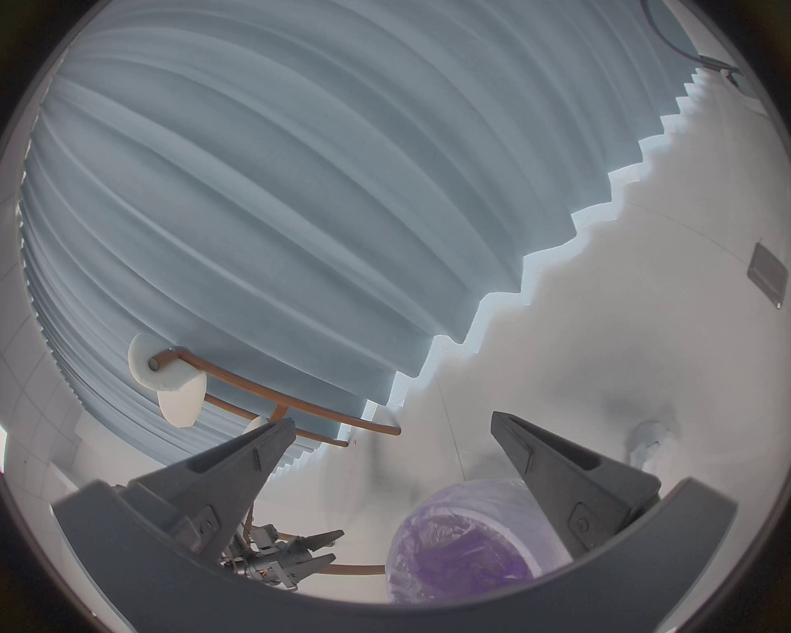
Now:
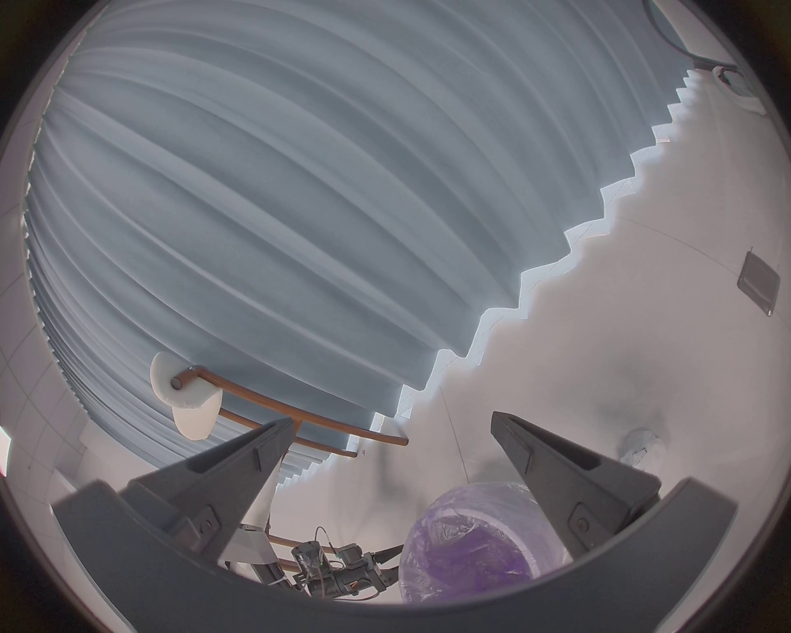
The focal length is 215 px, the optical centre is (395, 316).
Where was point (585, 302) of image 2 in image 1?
[591, 287]
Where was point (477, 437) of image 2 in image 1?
[473, 429]
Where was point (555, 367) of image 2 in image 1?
[560, 355]
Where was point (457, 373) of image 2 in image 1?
[454, 361]
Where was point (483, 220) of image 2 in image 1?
[486, 197]
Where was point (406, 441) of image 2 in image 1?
[398, 431]
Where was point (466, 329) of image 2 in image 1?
[465, 313]
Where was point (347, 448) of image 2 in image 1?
[339, 437]
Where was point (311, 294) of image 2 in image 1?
[300, 271]
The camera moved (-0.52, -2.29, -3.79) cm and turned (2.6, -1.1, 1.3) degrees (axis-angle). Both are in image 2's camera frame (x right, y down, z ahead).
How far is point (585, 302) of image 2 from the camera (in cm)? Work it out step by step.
Match in image 1: (591, 287)
Lens distortion: too large to triangulate
Depth: about 40.6 cm
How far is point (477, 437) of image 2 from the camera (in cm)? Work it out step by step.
Match in image 1: (473, 429)
Lens distortion: too large to triangulate
Depth: about 48.8 cm
